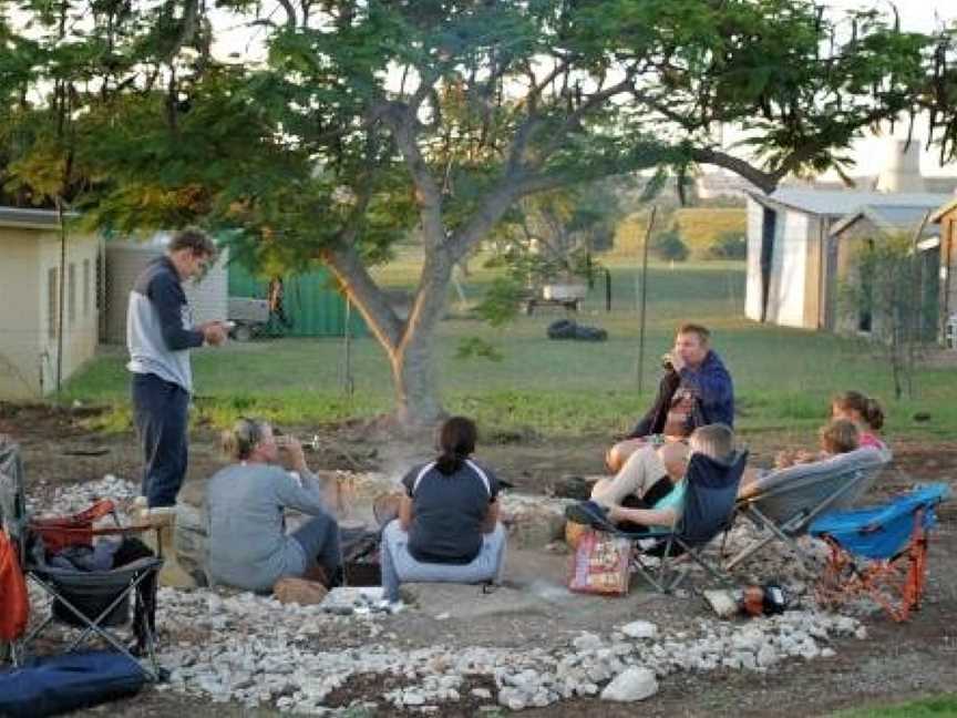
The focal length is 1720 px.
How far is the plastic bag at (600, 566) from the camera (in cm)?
791.8
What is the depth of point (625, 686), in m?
6.422
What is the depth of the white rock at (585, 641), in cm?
697.7
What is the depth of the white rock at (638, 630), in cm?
716.8
